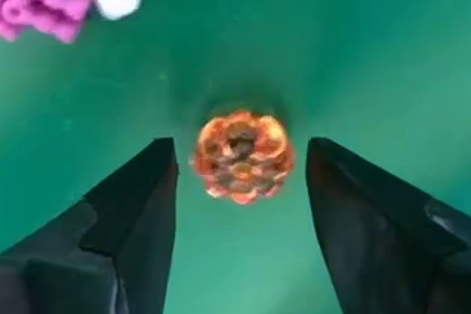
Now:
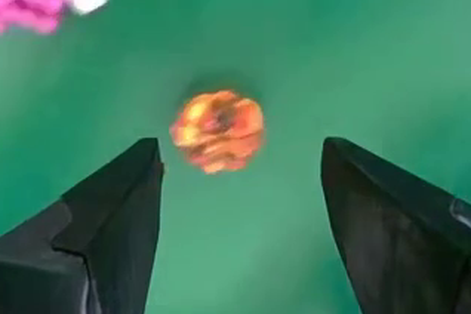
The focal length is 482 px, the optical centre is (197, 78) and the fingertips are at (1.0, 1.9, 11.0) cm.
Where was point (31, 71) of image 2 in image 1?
[44, 81]
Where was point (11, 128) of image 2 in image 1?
[20, 142]
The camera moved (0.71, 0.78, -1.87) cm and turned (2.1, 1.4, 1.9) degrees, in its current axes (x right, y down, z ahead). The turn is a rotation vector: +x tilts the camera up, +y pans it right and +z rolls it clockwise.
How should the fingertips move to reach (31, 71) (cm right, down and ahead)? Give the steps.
Same point in image 1: (44, 81)
Lens distortion: small
With the camera's turn undone = (44, 81) rotated by (-2.1, -1.4, -1.9) degrees = (31, 104)
Parallax in y = 104 − 71 = 33 px
Pixels from centre = 104 − 78 = 26 px
Depth = (focal length × move down − pixels from centre × move ahead) ÷ parallax = (482 × 0.78 − 26 × (-1.87)) ÷ 33 = (375.96 − (-48.62)) ÷ 33 = 424.58 ÷ 33 = 12.9 cm
Right of the camera = (x − centre x) × depth ÷ focal length = (31 − 197) × 12.9 ÷ 482 = -4.4 cm
Down from the camera = (y − centre y) × depth ÷ focal length = (71 − 78) × 12.9 ÷ 482 = -0.2 cm
From the fingertips = (right, down, depth) − fingertips = (-4.4, -0.2, 12.9) − (1.0, 1.9, 11.0) = (-5.4, -2.1, 1.9) cm
If I closed now, would that point be between the fingertips? no
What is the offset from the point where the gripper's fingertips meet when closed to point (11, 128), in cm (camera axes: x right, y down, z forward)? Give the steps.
Same point in image 1: (20, 142)
Lens distortion: small
With the camera's turn undone = (20, 142) rotated by (-2.1, -1.4, -1.9) degrees = (8, 167)
Parallax in y = 167 − 128 = 39 px
Pixels from centre = 167 − 78 = 89 px
Depth = (focal length × move down − pixels from centre × move ahead) ÷ parallax = (482 × 0.78 − 89 × (-1.87)) ÷ 39 = (375.96 − (-166.43)) ÷ 39 = 542.39 ÷ 39 = 13.9 cm
Right of the camera = (x − centre x) × depth ÷ focal length = (11 − 197) × 13.9 ÷ 482 = -5.4 cm
Down from the camera = (y − centre y) × depth ÷ focal length = (128 − 78) × 13.9 ÷ 482 = 1.4 cm
From the fingertips = (right, down, depth) − fingertips = (-5.4, 1.4, 13.9) − (1.0, 1.9, 11.0) = (-6.4, -0.5, 2.9) cm
If I closed now, would that point be between the fingertips? no
